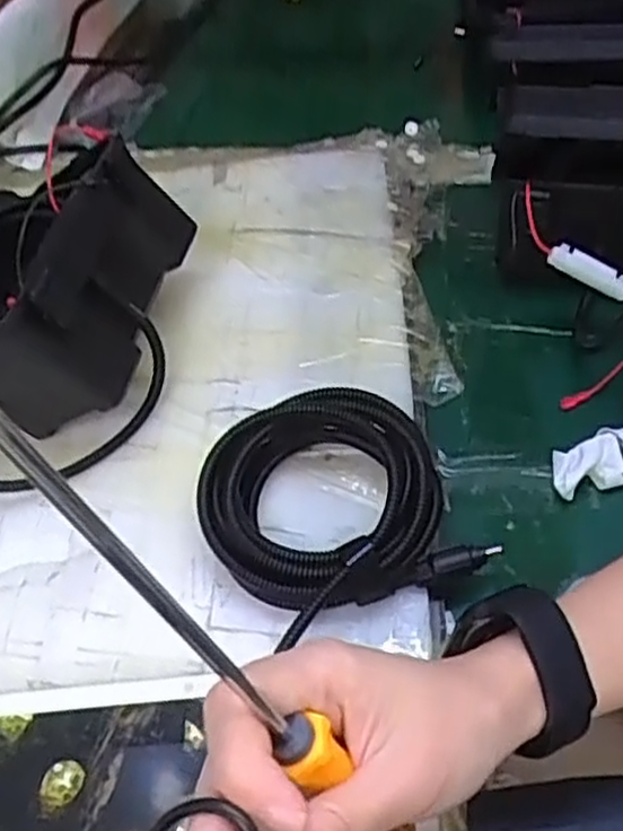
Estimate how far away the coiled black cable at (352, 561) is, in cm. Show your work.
Edges: (267, 408), (388, 597)
True size: about 12.1 cm
Apparent size = sqrt((388 - 267)^2 + (597 - 408)^2) = 224 px
Focal length: about 830 px
Depth = focal length * true size / apparent size = 830 * 12.1 / 224 = 44.8 cm
